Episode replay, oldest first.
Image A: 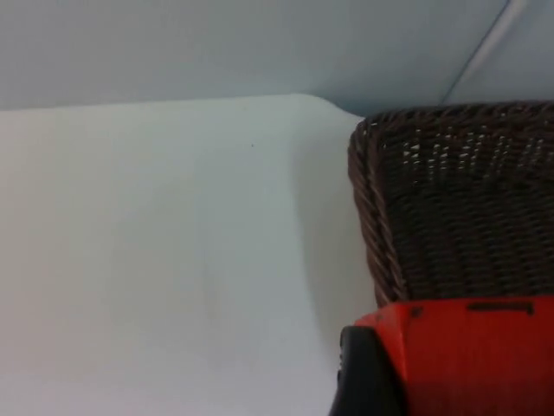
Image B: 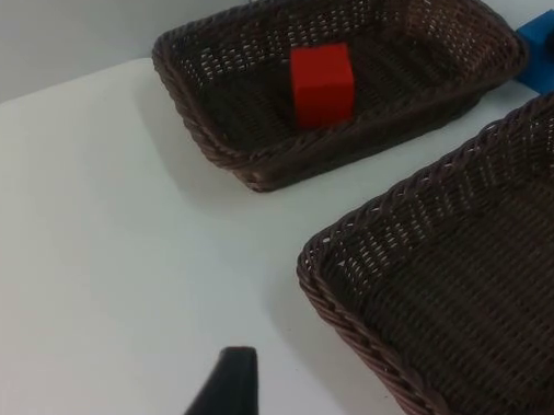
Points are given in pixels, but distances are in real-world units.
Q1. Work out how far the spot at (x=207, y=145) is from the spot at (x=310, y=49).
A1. 0.139m

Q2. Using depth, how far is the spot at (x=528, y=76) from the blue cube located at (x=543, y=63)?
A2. 0.024m

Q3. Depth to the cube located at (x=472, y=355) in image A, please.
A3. 0.090m

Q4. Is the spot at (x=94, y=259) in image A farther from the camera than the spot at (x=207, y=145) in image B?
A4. No

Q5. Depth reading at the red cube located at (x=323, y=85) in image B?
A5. 0.559m

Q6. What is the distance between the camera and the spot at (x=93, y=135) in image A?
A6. 0.384m

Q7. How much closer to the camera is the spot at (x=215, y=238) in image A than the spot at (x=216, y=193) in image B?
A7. 0.214m

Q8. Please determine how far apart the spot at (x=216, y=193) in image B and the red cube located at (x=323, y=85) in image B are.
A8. 0.129m

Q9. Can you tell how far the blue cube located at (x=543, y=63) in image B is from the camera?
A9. 0.613m

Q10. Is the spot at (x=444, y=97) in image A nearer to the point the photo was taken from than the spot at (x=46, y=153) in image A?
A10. No

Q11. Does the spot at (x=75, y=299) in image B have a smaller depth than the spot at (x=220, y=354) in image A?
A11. No

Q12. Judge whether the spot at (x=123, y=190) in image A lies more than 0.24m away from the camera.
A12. Yes

